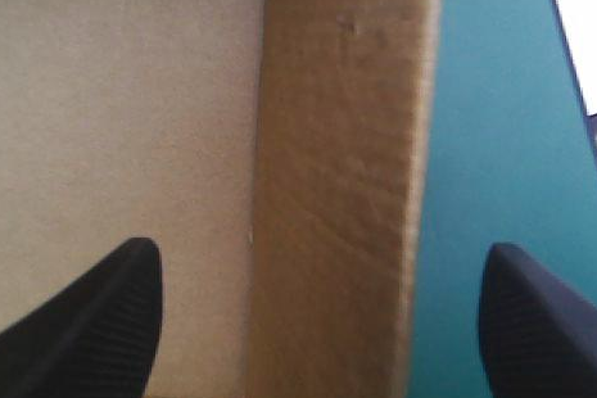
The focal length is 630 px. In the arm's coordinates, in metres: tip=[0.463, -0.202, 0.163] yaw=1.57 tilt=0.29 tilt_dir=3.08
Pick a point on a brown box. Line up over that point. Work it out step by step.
Brown box: at (112, 14)
Spot straight below the gripper: (312, 196)
Gap right in the image ≈ -0.067 m
Gap up in the image ≈ 0.058 m
Image right, in the arm's axes = (cos(yaw), sin(yaw)) = (cos(1.57), sin(1.57)) = (0.001, 1.000)
Image up, in the arm's axes = (-sin(yaw), cos(yaw)) = (-1.000, 0.001)
Move = gap right × image right + gap up × image up = -0.067 × (0.001, 1.000) + 0.058 × (-1.000, 0.001) = (-0.058, -0.067) m
New position = tip + move = (0.463, -0.202) + (-0.058, -0.067) = (0.405, -0.269) m
Length of the move = √((-0.058)² + (-0.067)²) = 0.089 m
Already lined up (within 0.02 m)? 0.089 ≥ 0.02, so no
